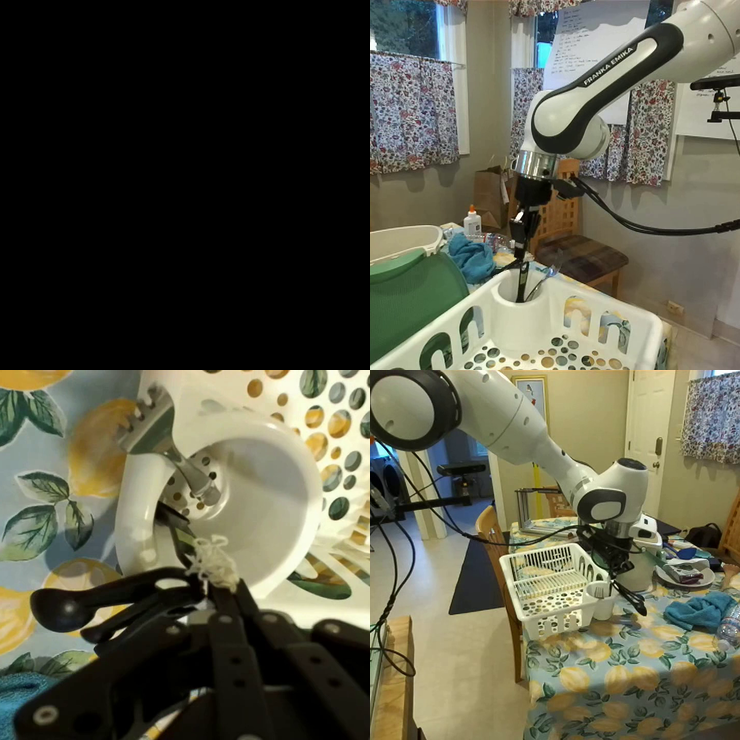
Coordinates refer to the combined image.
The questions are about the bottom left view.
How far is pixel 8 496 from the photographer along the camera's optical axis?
27.3 cm

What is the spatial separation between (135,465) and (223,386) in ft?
0.449

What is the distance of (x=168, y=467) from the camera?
18.7 cm

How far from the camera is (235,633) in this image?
12.0 centimetres

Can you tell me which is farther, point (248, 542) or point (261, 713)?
point (248, 542)

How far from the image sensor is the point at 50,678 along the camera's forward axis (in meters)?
0.327

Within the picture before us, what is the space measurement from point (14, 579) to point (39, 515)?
0.198 feet

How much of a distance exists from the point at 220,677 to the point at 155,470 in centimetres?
11.8

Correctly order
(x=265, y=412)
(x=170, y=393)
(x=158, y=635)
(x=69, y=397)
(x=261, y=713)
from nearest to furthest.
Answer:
(x=261, y=713), (x=158, y=635), (x=170, y=393), (x=69, y=397), (x=265, y=412)

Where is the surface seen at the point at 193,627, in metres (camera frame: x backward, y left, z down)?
(-0.132, -0.003, 0.025)

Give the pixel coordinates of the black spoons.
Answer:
(65,608)

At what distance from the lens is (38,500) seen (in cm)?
28.0

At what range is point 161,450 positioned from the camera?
175mm

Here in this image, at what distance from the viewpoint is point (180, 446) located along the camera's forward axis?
18.3 cm

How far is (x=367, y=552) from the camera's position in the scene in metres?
0.377

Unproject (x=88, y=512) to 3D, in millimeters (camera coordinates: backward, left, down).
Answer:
(-296, 77, -34)

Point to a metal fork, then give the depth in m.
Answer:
(158, 429), 0.161 m

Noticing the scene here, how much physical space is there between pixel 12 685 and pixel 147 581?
211mm

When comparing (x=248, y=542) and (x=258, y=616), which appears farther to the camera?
(x=248, y=542)
